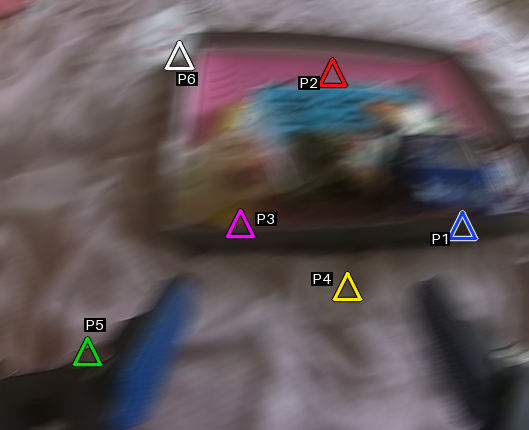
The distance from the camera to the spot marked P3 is 8.9 inches.
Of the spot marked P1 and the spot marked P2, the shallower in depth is the spot marked P1.
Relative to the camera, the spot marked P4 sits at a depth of 8.2 inches.
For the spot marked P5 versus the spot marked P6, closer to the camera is the spot marked P5.
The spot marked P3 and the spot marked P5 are 6.0 inches apart.
